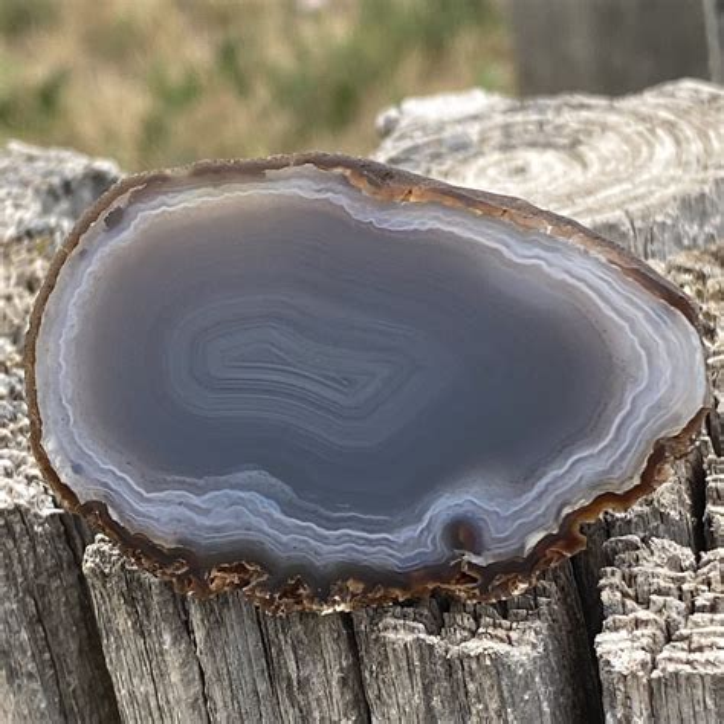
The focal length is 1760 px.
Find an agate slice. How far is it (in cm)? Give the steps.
Position in the image: (349, 379)
Opposite edges: (28, 365), (706, 397)
Size in the image = √((706 − 28)² + (397 − 365)²) = 679 px
Physical size ≈ 8.9 cm
Depth = focal length × physical size / size in the image = 1760 × 8.9 / 679 = 23.1 cm
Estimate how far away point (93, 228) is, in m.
0.236
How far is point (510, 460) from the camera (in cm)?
22.7
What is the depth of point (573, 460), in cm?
22.5
